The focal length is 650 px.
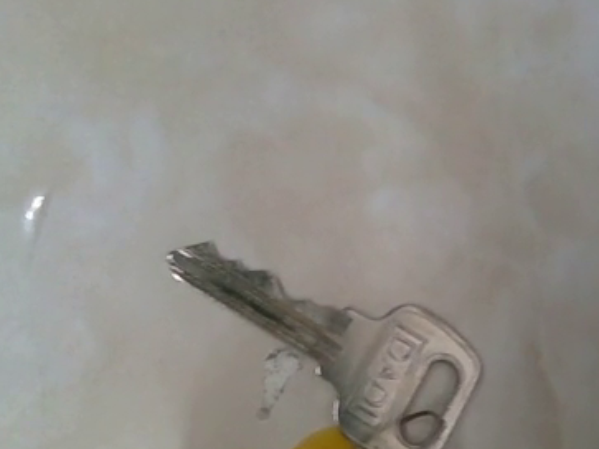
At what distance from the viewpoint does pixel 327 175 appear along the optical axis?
107 mm

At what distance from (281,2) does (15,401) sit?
0.074m

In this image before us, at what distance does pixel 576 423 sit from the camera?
0.108 metres

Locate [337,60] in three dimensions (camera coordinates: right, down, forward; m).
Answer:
(0.006, -0.027, 0.109)

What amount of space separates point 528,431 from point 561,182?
0.146ft

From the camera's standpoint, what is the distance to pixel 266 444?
103mm

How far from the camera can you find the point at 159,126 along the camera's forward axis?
105mm

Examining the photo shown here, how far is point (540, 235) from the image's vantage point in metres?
0.110

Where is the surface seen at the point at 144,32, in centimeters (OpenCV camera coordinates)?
(-2.3, -2.9, 10.7)

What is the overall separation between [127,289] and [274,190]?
0.089 feet

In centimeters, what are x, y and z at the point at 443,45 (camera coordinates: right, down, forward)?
(2.4, -3.0, 11.1)

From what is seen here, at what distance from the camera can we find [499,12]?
113 mm

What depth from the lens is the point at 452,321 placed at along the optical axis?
4.23 inches

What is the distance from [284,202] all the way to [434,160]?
26 millimetres

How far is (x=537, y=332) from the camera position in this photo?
0.109m

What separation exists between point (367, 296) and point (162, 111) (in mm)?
43

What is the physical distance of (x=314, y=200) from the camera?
0.351 ft
